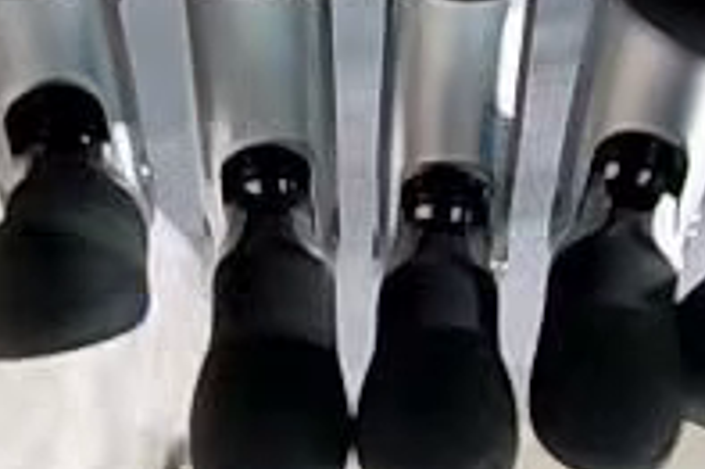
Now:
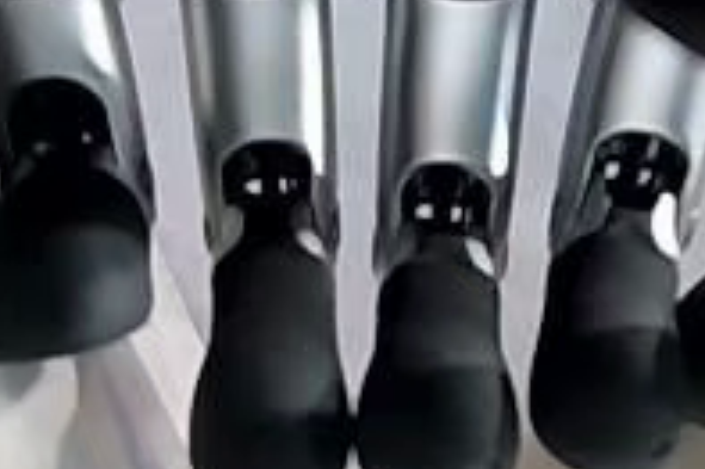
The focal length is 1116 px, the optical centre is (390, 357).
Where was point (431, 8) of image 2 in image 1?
on the gripper
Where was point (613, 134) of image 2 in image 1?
on the gripper
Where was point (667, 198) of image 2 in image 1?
on the gripper
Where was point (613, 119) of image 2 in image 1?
on the gripper
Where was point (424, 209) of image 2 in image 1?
on the gripper
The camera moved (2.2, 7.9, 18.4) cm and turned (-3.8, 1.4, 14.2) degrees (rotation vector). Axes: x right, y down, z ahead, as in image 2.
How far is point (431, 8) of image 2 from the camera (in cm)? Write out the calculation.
Same point in image 1: it moves with the camera, so can't triangulate
Estimated depth ≈ 11.5 cm
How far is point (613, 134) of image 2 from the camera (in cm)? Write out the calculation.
Same point in image 1: it moves with the camera, so can't triangulate
Estimated depth ≈ 12.4 cm
